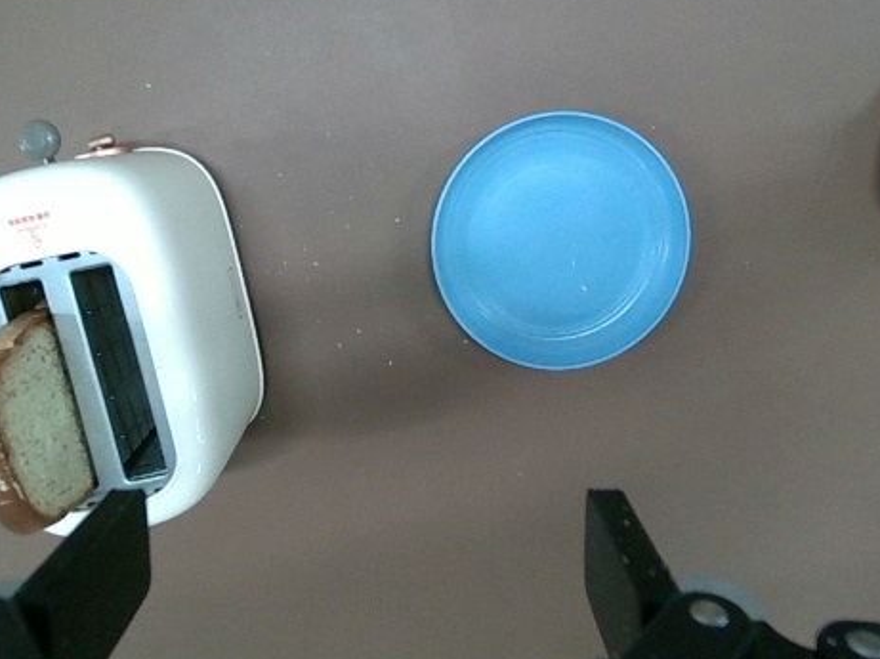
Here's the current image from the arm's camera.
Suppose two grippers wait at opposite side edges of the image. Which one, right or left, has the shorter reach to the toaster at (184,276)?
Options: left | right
left
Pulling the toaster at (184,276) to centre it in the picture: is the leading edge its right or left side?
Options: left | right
right
